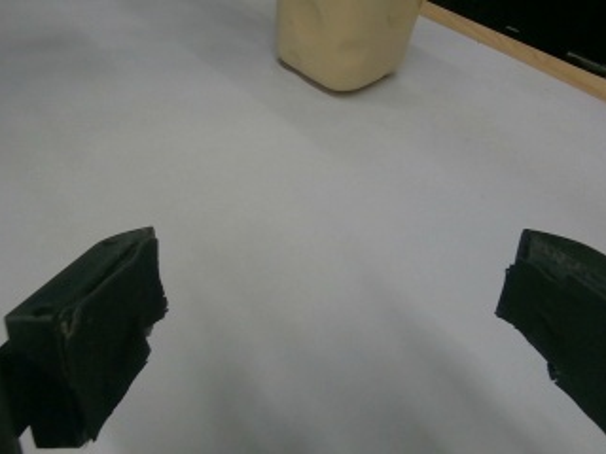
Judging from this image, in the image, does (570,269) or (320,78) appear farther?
(320,78)

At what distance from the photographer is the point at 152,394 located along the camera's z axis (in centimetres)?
15.4

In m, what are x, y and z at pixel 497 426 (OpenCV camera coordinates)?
(0.075, 0.078, 0.161)

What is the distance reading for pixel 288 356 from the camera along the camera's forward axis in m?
0.171

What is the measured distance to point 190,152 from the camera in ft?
0.811

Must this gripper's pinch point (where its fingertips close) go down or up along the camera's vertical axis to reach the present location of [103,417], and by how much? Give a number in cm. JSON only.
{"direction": "down", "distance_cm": 2.6}

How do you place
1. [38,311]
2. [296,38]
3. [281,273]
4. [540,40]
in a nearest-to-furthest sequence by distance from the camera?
[38,311]
[281,273]
[296,38]
[540,40]

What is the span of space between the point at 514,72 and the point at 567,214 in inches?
6.92

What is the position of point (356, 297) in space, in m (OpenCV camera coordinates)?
(0.025, 0.033, 0.193)

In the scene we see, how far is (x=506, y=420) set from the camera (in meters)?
0.163

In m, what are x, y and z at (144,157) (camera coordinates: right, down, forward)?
(-0.093, -0.041, 0.239)

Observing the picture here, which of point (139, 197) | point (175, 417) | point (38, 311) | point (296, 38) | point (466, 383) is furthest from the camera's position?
point (296, 38)

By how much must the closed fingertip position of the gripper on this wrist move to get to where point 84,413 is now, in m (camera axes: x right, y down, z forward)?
(-0.040, 0.023, -0.049)

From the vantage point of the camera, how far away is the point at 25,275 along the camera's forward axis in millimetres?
180

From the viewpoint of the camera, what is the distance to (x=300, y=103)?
295 mm

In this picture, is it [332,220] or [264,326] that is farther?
[332,220]

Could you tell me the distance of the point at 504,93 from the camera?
0.338m

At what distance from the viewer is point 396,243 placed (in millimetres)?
218

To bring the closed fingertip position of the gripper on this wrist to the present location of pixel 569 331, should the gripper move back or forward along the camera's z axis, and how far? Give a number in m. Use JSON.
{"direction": "back", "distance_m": 0.039}

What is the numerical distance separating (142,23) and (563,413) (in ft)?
1.292

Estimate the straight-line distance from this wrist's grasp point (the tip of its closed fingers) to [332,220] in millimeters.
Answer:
112

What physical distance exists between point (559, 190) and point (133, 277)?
27.1cm

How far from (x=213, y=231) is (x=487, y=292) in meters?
0.140

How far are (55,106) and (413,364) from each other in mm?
263

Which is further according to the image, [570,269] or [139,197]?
[139,197]

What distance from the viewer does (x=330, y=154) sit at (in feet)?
0.857

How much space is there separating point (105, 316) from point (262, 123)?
0.222 m
